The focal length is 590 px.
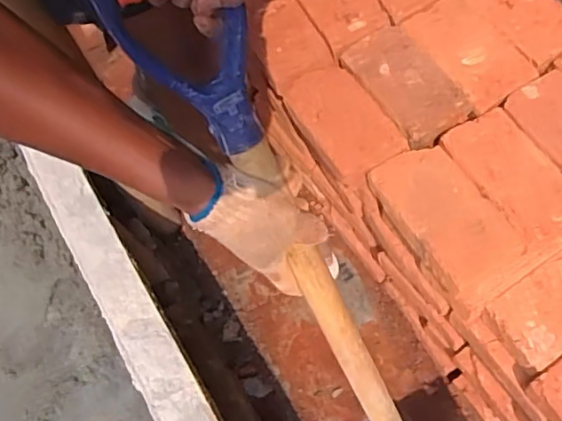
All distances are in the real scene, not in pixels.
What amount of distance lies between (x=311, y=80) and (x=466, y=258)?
35.7 cm

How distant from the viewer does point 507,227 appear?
2.392 ft

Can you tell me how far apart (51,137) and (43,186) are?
420 mm

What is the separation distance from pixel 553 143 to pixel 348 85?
0.969 ft

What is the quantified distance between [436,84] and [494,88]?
0.079m

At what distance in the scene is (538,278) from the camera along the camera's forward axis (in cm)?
75.1

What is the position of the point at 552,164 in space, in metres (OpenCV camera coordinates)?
(0.354, -0.058, 0.757)

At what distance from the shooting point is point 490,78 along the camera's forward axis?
0.833 metres

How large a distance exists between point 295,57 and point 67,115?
50.6 cm

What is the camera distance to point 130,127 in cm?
49.3

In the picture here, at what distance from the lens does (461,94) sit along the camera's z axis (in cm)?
82.4

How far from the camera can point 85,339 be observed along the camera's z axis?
43.71 inches

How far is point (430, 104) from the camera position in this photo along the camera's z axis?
0.827m

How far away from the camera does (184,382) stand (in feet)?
2.255

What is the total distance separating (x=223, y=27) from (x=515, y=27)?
54.6 cm

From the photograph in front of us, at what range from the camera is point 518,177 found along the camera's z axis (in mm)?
760

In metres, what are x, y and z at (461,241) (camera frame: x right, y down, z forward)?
(0.228, 0.040, 0.732)

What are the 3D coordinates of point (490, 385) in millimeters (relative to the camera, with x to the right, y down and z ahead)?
(310, 259, 842)
